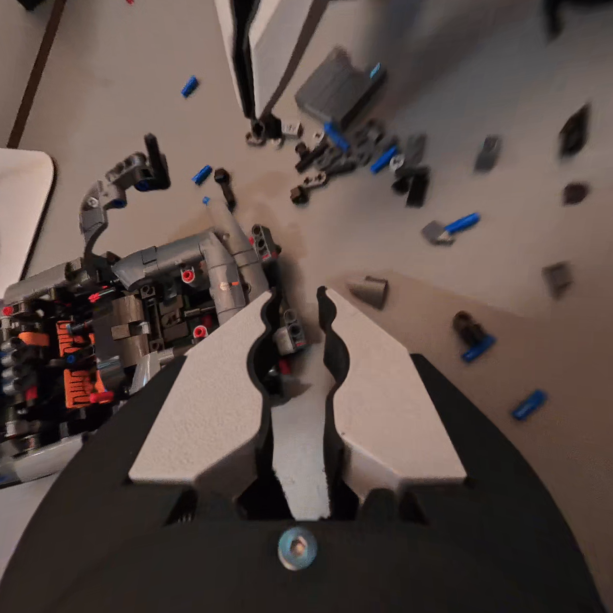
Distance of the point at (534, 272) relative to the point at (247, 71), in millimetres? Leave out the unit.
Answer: 151
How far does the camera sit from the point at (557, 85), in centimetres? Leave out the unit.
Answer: 16.8
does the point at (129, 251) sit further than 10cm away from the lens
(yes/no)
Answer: yes
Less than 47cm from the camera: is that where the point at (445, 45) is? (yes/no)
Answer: yes
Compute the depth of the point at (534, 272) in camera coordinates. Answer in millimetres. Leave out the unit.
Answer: 153
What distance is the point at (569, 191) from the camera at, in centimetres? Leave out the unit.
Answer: 15.3
